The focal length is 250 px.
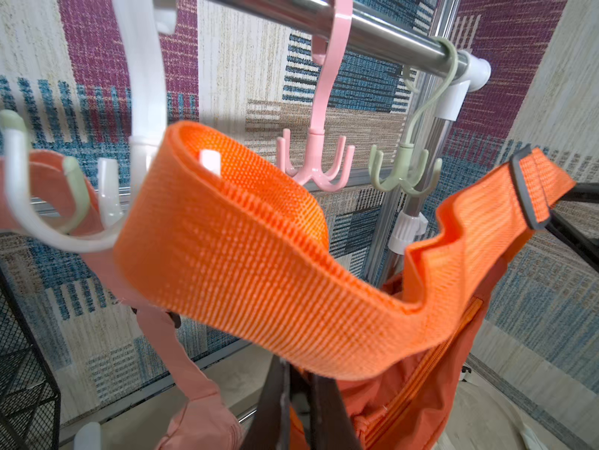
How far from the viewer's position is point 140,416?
0.453 m

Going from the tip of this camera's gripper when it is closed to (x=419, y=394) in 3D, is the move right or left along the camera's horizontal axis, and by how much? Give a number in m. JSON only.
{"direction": "right", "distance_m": 0.117}

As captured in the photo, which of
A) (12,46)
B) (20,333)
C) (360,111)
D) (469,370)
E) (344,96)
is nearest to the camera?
(12,46)

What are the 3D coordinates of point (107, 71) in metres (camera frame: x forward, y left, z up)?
(0.271, 0.206, 0.155)

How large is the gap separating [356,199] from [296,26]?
557 millimetres

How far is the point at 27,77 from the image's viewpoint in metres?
0.240

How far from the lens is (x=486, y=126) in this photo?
1.818ft

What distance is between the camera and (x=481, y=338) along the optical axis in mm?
657

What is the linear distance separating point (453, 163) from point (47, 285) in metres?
0.803

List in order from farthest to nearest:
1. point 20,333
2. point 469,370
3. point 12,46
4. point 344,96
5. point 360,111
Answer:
point 469,370
point 360,111
point 344,96
point 20,333
point 12,46

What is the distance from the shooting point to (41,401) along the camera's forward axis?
1.207ft

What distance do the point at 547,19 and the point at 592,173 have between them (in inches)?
10.99

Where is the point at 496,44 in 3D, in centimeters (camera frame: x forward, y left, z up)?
(51.2, -41.6, 35.7)

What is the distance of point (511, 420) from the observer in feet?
1.754

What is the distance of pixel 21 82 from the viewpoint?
23.9cm

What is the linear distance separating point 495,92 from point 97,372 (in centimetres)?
91.2

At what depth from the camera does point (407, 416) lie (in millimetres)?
250

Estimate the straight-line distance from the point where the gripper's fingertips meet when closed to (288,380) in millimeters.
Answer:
21

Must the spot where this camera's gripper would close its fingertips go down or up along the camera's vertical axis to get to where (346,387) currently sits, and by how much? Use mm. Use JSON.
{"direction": "down", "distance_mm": 106}

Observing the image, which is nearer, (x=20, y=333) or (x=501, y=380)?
(x=20, y=333)

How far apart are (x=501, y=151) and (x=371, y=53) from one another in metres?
0.538

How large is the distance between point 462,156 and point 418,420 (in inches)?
22.41

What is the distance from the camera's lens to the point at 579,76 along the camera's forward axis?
43.1 centimetres

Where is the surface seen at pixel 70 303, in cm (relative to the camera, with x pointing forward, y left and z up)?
(36.1, 32.0, -10.2)

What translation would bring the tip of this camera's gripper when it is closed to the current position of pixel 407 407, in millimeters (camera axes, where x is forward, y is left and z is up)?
(156, -106, -122)

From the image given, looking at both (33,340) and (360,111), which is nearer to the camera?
(33,340)
